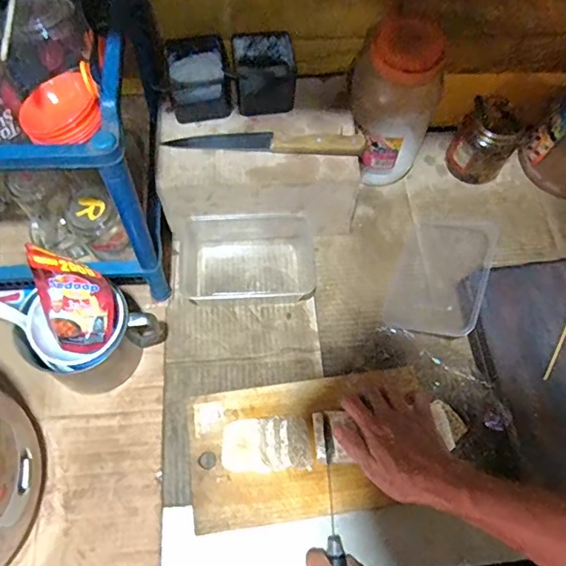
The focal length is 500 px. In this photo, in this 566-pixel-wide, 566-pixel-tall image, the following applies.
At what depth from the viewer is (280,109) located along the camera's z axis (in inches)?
27.47

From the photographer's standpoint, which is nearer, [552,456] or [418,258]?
[552,456]

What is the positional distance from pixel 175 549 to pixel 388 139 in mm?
578

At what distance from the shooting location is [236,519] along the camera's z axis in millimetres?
566

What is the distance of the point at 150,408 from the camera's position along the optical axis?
620 millimetres

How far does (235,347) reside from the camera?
66.5cm

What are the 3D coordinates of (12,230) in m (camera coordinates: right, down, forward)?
(-0.348, -0.068, 0.648)

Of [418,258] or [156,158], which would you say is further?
[418,258]

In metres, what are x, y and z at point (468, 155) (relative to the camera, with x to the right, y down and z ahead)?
(0.278, -0.190, 0.752)

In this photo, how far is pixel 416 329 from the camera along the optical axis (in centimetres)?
67.2

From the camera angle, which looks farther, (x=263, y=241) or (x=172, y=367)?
(x=263, y=241)

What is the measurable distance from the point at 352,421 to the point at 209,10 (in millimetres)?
522

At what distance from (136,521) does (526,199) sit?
716 millimetres

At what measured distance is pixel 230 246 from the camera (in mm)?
724

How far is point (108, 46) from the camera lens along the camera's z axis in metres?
0.462

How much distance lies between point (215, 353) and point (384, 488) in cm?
26.8

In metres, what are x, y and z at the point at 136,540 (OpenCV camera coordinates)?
(-0.164, 0.288, 0.562)

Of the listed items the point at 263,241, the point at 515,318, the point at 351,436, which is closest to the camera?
the point at 351,436

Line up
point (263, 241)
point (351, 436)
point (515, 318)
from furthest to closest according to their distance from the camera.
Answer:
point (263, 241) → point (515, 318) → point (351, 436)

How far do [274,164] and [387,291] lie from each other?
0.234 m

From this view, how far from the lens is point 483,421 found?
2.001ft

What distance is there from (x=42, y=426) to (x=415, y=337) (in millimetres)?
480

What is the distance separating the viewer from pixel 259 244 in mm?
726
